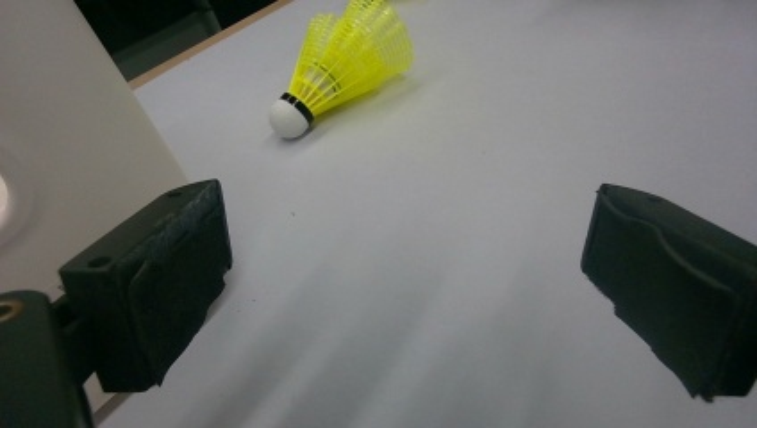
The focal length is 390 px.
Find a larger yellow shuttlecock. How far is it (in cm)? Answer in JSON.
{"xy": [349, 57], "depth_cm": 26.2}
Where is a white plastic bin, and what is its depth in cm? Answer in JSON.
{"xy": [61, 134], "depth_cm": 12.0}
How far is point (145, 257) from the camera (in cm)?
6.9
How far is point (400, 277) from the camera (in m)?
0.170
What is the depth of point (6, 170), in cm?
11.0
